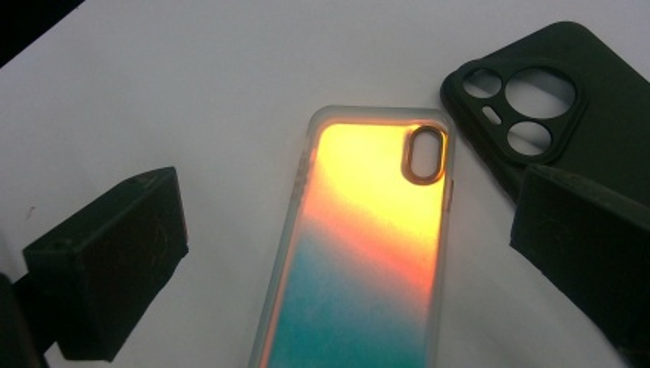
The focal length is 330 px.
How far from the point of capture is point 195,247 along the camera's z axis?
17.6cm

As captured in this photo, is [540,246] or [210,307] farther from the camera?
[210,307]

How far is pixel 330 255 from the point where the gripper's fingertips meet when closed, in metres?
0.054

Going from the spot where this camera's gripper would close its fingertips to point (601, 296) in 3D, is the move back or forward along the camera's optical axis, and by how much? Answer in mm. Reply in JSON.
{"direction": "back", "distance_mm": 45}

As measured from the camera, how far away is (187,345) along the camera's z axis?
6.18 inches

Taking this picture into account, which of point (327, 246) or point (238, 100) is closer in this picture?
point (327, 246)

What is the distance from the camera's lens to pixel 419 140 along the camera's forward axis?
0.560ft

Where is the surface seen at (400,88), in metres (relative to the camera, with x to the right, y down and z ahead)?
(0.043, -0.053, 0.185)

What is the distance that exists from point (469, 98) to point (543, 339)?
10.8 cm

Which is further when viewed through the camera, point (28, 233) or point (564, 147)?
point (28, 233)

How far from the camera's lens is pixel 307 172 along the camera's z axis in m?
0.178

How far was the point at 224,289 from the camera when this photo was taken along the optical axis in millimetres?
164

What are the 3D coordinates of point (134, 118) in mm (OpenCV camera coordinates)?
(-128, -44, 223)

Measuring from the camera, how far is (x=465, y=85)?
169mm

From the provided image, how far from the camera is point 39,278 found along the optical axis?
5.5 centimetres

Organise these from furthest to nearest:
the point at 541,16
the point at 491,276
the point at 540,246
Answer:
1. the point at 541,16
2. the point at 491,276
3. the point at 540,246

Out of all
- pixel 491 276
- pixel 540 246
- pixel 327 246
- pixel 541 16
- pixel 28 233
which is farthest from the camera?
pixel 28 233

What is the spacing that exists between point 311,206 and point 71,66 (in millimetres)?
236

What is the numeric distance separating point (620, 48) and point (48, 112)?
0.362 m

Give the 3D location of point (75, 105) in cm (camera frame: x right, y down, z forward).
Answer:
(-18.2, -5.8, 24.2)

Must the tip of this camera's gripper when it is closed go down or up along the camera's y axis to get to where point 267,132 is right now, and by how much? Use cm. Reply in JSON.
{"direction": "up", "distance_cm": 3.6}

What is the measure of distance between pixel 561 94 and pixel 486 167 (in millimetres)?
51

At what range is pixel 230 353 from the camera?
0.151 m

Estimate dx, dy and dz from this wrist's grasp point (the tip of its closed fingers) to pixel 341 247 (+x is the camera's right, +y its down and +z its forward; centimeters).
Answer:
(-0.1, 2.4, 4.6)

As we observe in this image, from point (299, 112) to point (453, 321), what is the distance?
132 mm

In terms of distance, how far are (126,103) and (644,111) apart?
0.290 m

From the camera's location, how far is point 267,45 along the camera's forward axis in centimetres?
22.1
